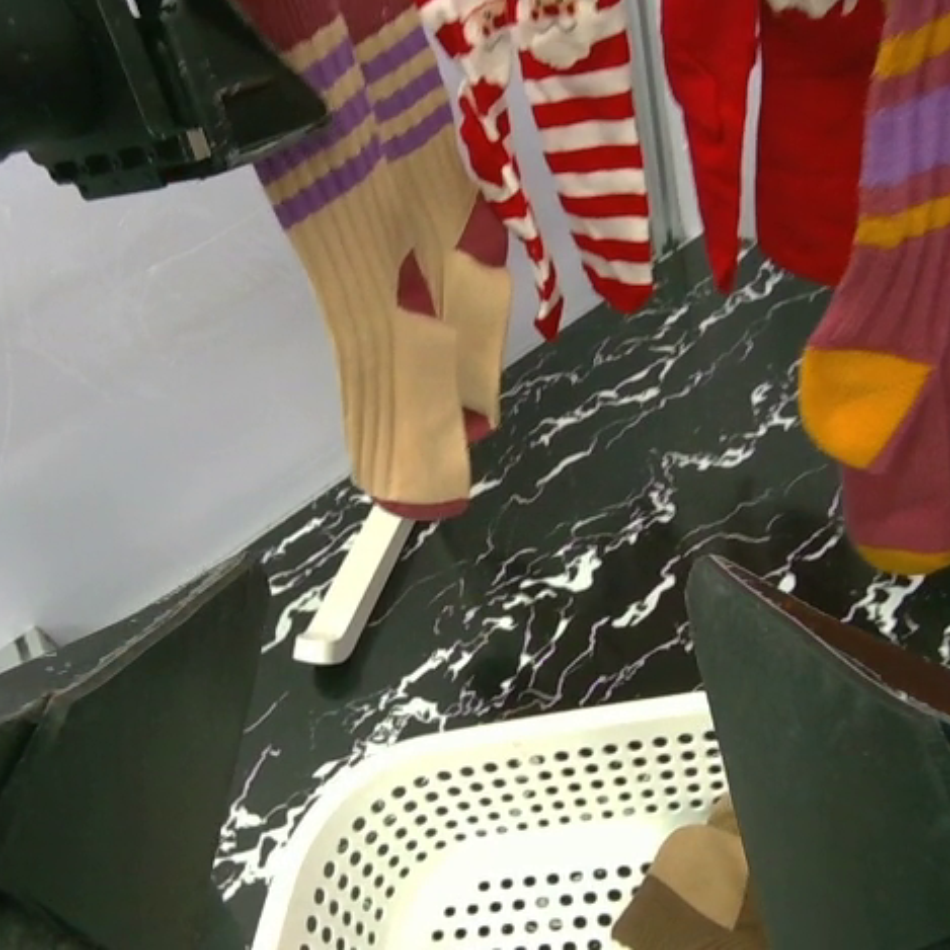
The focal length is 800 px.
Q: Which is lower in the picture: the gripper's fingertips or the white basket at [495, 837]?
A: the white basket at [495, 837]
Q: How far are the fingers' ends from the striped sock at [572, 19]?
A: 39.2 centimetres
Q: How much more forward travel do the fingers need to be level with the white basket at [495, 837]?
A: 3.7 centimetres
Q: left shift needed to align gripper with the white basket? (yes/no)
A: no
